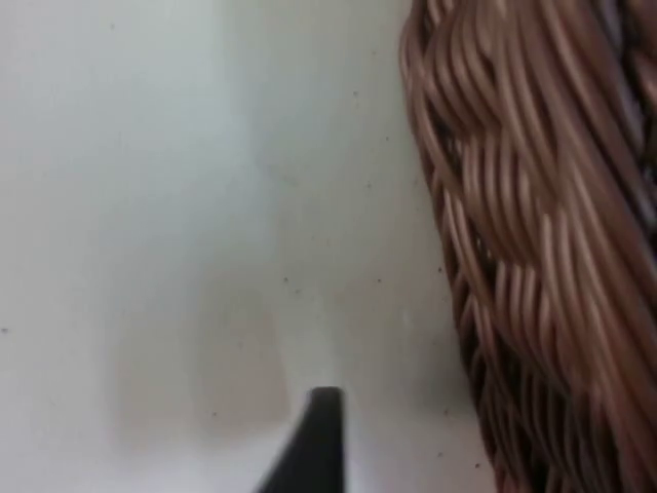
Need the farther of the surface at <163, 180> and the surface at <474, 72> from the camera.
a: the surface at <163, 180>
b: the surface at <474, 72>
a

Relative to the camera, is the surface at <424, 241> nearer than the surface at <597, 320>?
a: No
b: Yes
a

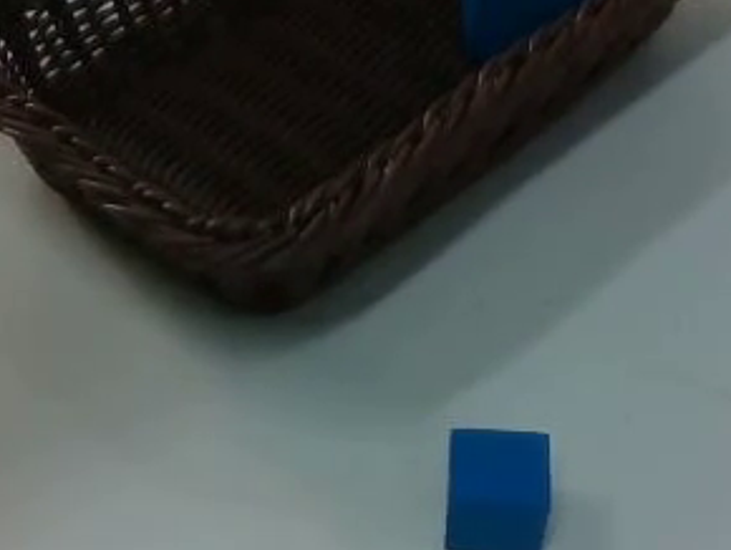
Need the farther of the surface at <616, 258> and the surface at <707, 8> from the camera.
a: the surface at <616, 258>
b: the surface at <707, 8>
b

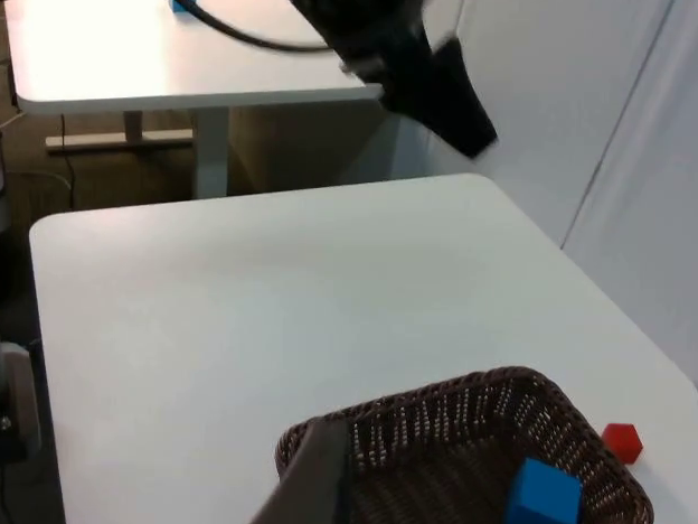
Need the farther of the surface at <663, 34> and the surface at <444, 199> from the camera.
a: the surface at <444, 199>
b: the surface at <663, 34>
a

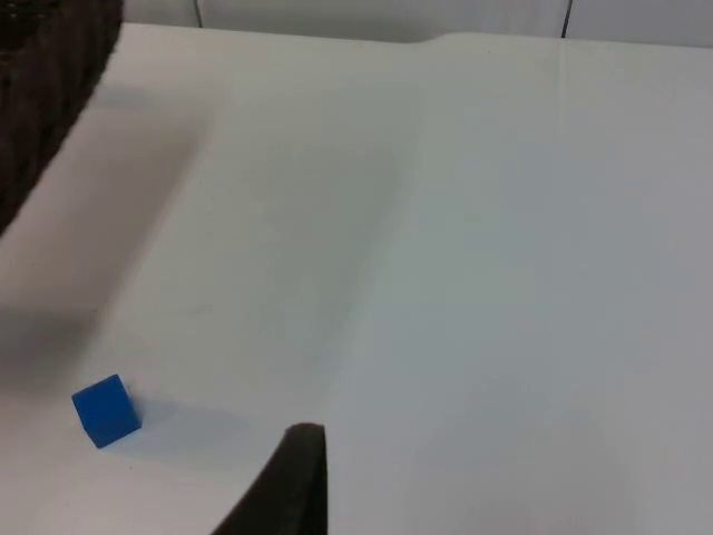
Need the farther of the surface at <470, 173> and the surface at <554, 421> from the camera.
a: the surface at <554, 421>
b: the surface at <470, 173>
b

